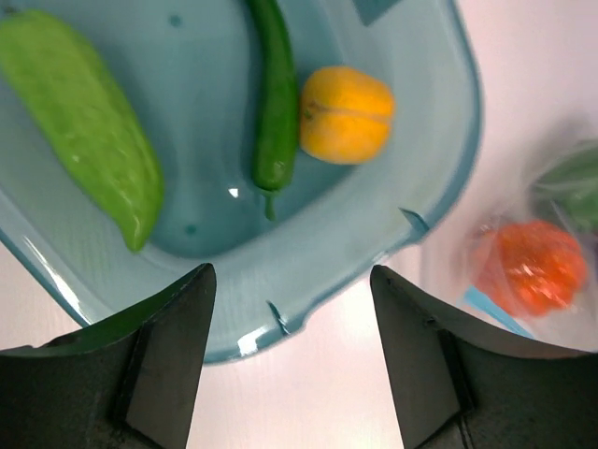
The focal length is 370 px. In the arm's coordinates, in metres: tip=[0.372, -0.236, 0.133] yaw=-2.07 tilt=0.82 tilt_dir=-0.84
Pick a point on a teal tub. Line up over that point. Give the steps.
Teal tub: at (374, 243)
Going straight down, the gripper lands at: (240, 238)
Error right in the image ≈ 0.064 m
Error up in the image ≈ 0.004 m
Image right, in the arm's axes = (cos(yaw), sin(yaw)) = (cos(-2.07), sin(-2.07)) = (-0.479, -0.878)
Image up, in the arm's axes = (-sin(yaw), cos(yaw)) = (0.878, -0.479)
Move = error right × image right + error up × image up = 0.064 × (-0.479, -0.878) + 0.004 × (0.878, -0.479) = (-0.027, -0.058) m
Target = tip + move = (0.372, -0.236) + (-0.027, -0.058) = (0.345, -0.294) m
Length of the move = √((-0.027)² + (-0.058)²) = 0.064 m
Lined up before the move (within 0.02 m)? 0.064 ≥ 0.02, so no
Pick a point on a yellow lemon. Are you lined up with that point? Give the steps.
Yellow lemon: at (345, 113)
Going straight down, the gripper lands at: (240, 238)
Error right in the image ≈ 0.052 m
Error up in the image ≈ 0.080 m
Image right, in the arm's axes = (cos(yaw), sin(yaw)) = (cos(-2.07), sin(-2.07)) = (-0.479, -0.878)
Image up, in the arm's axes = (-sin(yaw), cos(yaw)) = (0.878, -0.479)
Move = error right × image right + error up × image up = 0.052 × (-0.479, -0.878) + 0.080 × (0.878, -0.479) = (0.045, -0.084) m
Target = tip + move = (0.372, -0.236) + (0.045, -0.084) = (0.417, -0.320) m
Length of the move = √(0.045² + (-0.084)²) = 0.095 m
Lined up (within 0.02 m)? 0.095 ≥ 0.02, so no
